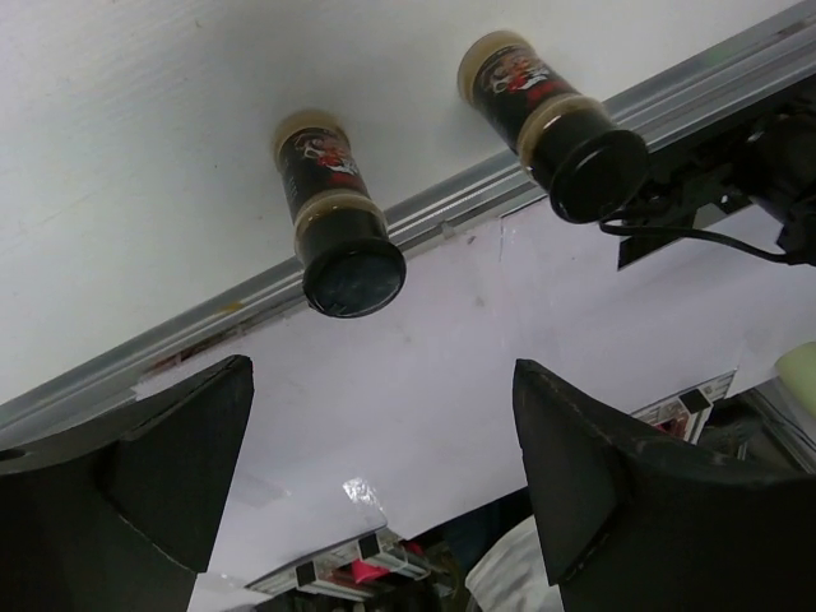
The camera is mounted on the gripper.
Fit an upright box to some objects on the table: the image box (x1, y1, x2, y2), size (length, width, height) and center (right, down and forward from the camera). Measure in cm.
1. black spice jar: [273, 111, 405, 317], [3.8, 3.3, 10.5], [-3.6, -4.7, 22.2] cm

